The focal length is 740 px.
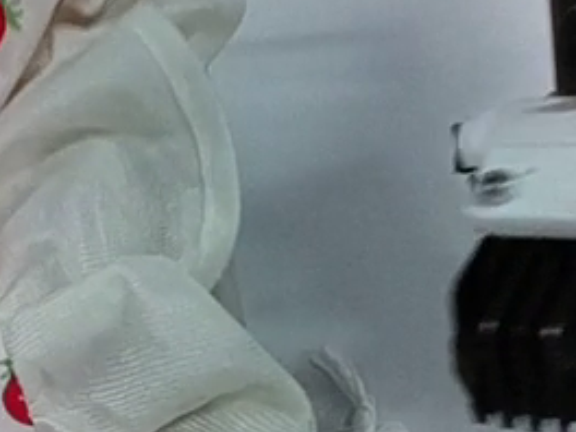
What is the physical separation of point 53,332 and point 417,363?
0.175m

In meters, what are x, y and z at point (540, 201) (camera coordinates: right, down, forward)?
(0.042, -0.002, 0.121)

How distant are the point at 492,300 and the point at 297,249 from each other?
0.211m

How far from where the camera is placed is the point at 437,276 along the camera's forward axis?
307mm

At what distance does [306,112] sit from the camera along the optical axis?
0.345 meters

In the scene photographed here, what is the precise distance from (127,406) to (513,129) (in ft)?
0.331

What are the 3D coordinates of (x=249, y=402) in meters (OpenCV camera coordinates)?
(-0.009, 0.042, 0.164)

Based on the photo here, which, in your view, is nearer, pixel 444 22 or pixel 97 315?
pixel 97 315

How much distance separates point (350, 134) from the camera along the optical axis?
0.338 m

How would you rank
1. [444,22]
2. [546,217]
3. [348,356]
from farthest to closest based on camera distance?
[444,22] > [348,356] > [546,217]

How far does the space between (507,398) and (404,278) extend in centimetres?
19.7

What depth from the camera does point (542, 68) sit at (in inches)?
13.23

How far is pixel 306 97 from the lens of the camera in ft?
1.143

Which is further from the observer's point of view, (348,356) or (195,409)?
(348,356)

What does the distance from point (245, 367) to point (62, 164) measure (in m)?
0.066

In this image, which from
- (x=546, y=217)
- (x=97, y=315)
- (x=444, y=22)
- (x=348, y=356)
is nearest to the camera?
(x=546, y=217)

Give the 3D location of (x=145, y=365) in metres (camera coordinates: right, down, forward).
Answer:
(-0.031, 0.033, 0.158)

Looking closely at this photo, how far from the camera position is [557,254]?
0.370 ft

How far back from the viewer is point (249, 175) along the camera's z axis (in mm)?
338

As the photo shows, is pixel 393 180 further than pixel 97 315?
Yes

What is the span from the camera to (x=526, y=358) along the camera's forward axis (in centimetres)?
10.6

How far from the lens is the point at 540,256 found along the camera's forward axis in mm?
114

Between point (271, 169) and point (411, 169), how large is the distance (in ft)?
0.206
